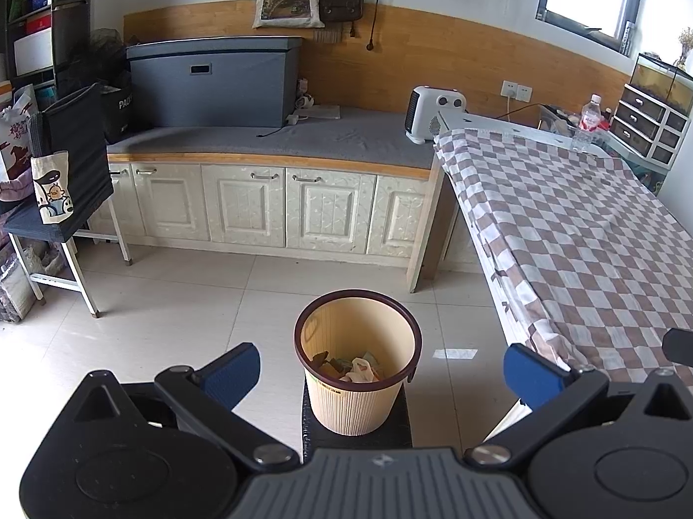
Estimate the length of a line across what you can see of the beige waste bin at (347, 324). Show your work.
Physical span ≈ 22.5 cm
Edges: (305, 374), (421, 343)
Apparent span = sqrt((421 - 305)^2 + (374 - 343)^2) = 120 px
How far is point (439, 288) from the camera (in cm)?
157.1
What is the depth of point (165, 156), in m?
1.205
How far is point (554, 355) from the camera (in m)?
0.383
